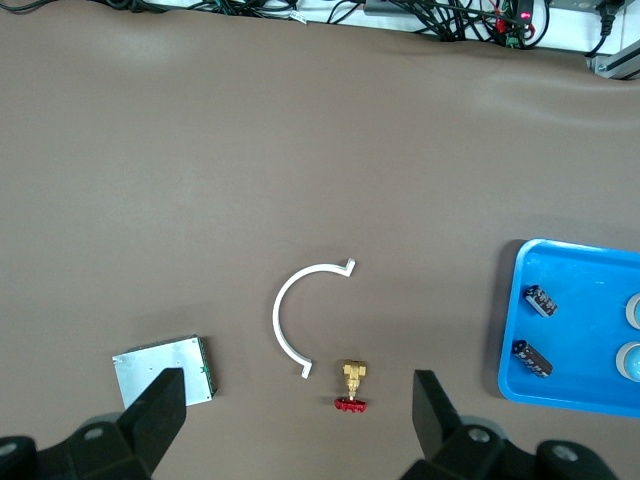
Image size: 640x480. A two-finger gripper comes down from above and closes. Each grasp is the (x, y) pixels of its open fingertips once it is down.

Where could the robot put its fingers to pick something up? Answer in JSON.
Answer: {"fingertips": [[338, 381], [363, 384]]}

